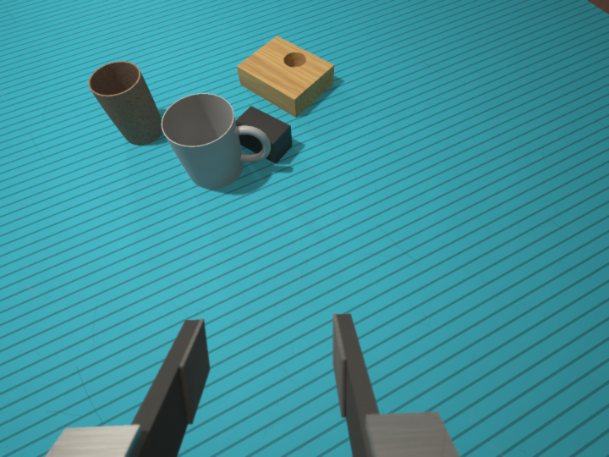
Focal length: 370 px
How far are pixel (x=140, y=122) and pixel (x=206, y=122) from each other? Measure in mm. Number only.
88
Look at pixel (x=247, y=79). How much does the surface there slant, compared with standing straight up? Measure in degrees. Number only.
0
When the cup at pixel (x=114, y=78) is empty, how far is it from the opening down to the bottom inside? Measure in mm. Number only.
83
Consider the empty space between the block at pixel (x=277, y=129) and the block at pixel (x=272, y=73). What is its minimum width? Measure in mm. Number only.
46
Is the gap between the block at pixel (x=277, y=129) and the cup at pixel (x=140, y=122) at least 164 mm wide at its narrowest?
No.
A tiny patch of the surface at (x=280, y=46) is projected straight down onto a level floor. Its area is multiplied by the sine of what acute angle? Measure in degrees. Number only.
90
